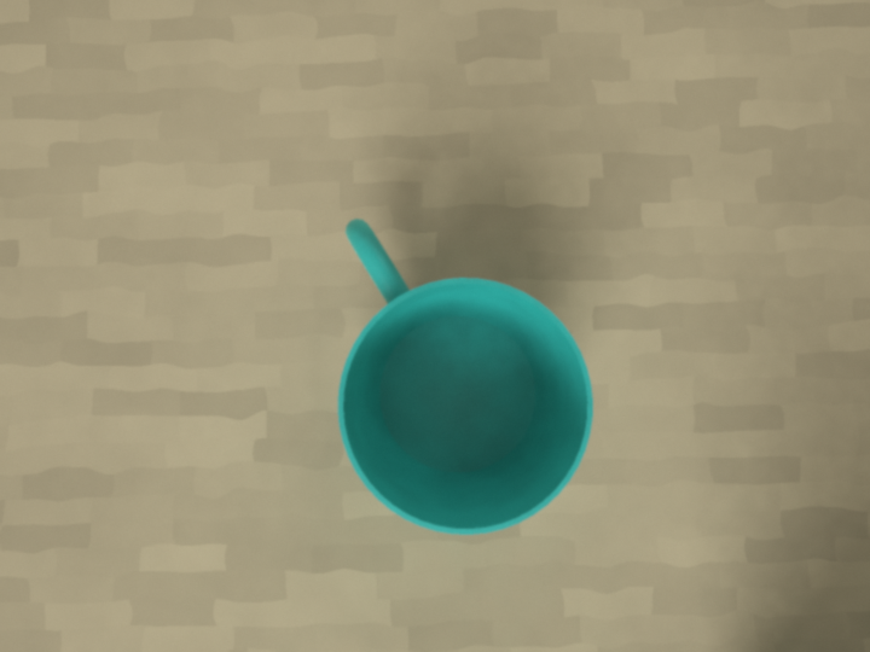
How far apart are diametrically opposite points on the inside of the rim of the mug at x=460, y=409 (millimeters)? 84mm.
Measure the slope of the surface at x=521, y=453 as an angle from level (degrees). 81 deg.
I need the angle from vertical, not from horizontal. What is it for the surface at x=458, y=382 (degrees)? 90 deg.
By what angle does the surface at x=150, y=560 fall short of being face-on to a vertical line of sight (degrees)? 0 deg.
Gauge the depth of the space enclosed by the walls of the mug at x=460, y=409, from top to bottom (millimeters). 80mm.
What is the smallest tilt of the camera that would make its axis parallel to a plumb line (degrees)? 3 deg.
